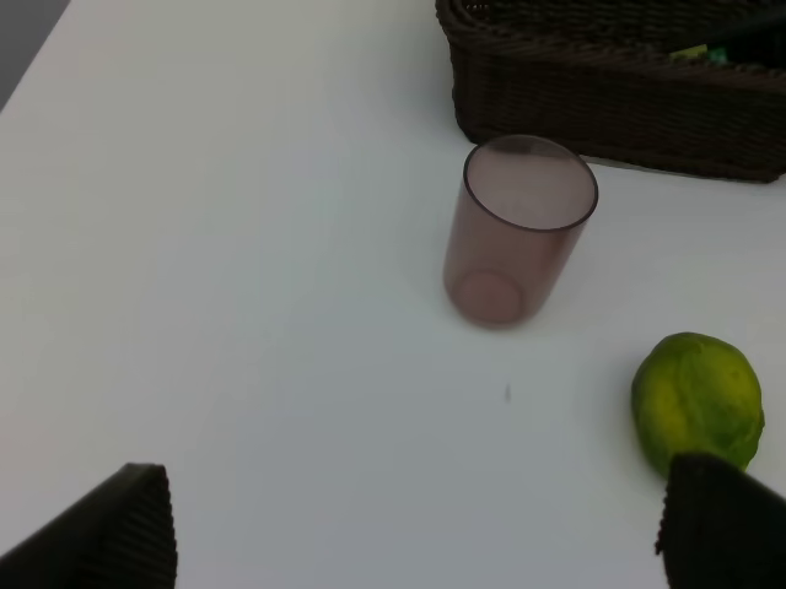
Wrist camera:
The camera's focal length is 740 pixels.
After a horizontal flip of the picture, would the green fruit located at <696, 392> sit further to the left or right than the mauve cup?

left

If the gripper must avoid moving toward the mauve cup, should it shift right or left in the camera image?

left

